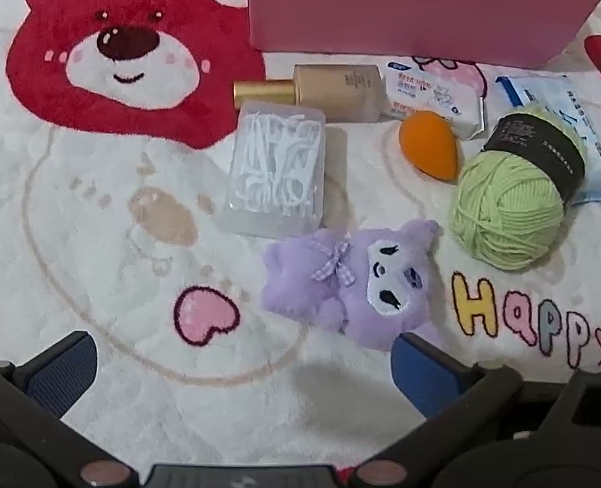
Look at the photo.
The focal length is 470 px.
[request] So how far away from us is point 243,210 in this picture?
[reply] approximately 11.0 inches
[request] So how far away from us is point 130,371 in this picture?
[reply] approximately 10.1 inches
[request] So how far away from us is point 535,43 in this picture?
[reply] approximately 13.5 inches
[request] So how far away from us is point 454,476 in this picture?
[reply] approximately 2.4 inches
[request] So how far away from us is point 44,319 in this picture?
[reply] approximately 10.2 inches
